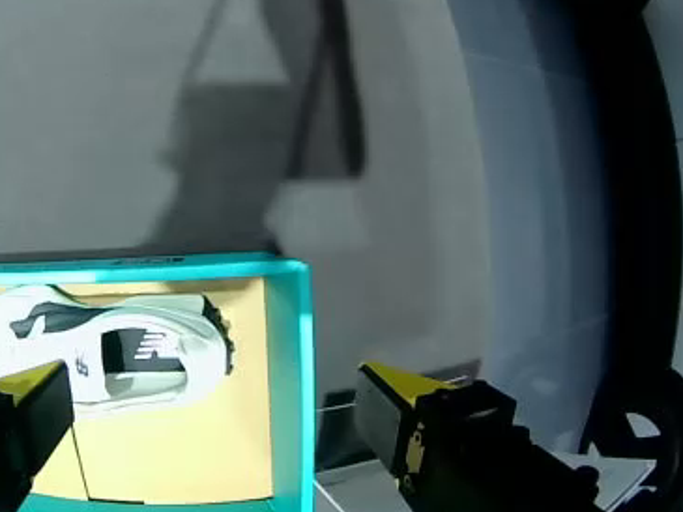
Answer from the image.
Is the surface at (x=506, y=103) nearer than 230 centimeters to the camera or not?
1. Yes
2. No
1
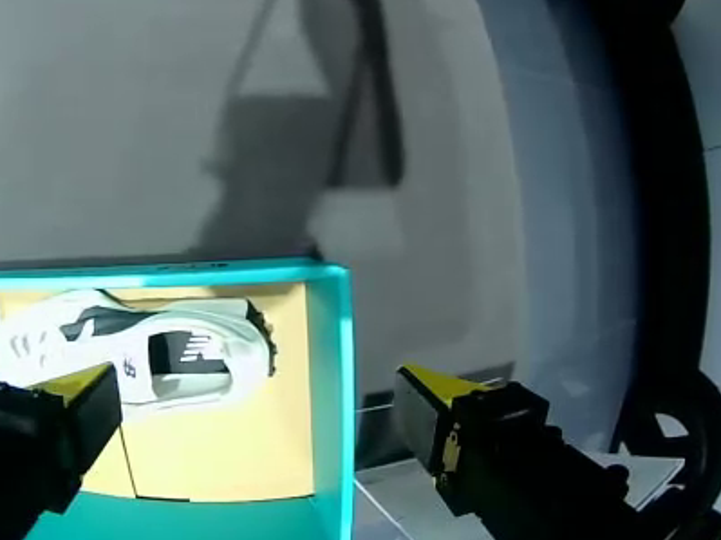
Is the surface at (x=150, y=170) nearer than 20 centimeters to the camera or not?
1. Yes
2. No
2
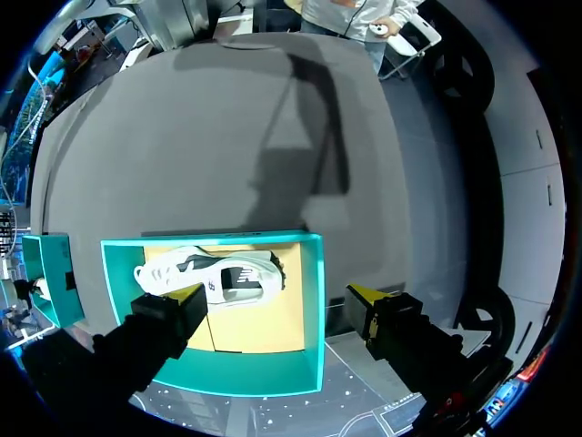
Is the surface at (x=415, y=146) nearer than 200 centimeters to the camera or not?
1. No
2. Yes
2
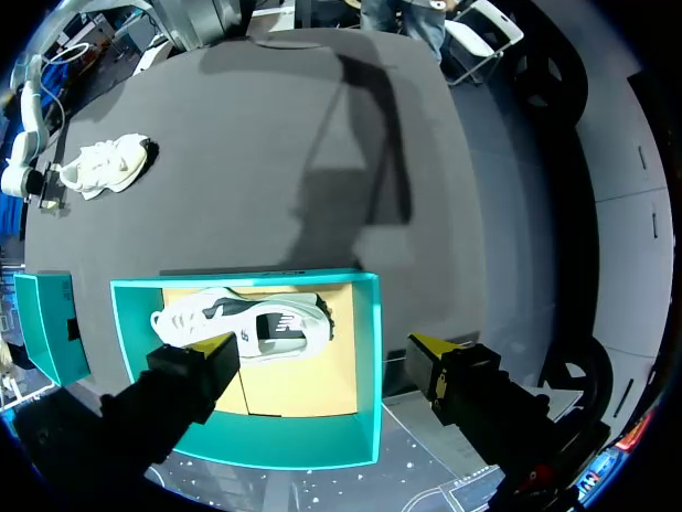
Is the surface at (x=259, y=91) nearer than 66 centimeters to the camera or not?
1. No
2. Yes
2
